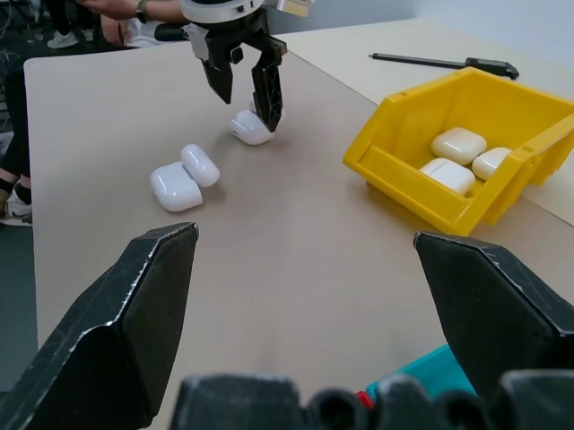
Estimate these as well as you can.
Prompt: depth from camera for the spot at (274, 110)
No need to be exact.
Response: Around 34 cm

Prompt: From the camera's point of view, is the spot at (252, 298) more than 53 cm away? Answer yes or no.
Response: No

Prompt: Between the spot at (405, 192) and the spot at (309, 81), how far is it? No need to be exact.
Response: Around 30 cm

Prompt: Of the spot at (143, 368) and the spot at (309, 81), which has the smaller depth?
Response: The spot at (143, 368)

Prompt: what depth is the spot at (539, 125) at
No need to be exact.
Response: Around 31 cm

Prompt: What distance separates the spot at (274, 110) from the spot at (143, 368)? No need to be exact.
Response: Around 31 cm

